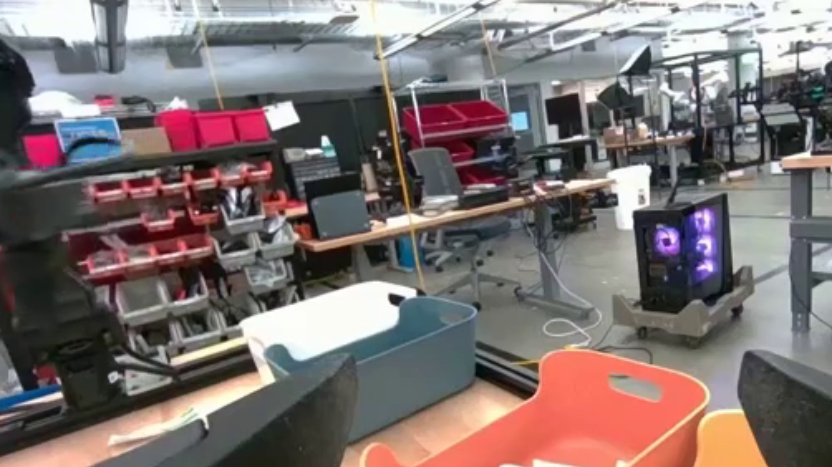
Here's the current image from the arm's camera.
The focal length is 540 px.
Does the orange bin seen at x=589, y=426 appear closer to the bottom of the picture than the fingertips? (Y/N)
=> Y.
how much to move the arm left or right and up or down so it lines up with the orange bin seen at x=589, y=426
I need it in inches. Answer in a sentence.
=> I'd say 2.6 inches right and 8.2 inches down.
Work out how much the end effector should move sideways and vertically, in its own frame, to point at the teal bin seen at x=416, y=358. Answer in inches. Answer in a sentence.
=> Shift 3.4 inches left and 7.8 inches down.
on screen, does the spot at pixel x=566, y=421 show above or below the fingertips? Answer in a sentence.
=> The spot at pixel x=566, y=421 appears below the fingertips in the shot.
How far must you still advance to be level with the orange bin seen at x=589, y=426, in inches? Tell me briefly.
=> Around 10.7 inches to go.
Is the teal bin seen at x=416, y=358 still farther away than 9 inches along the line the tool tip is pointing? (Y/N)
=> Y
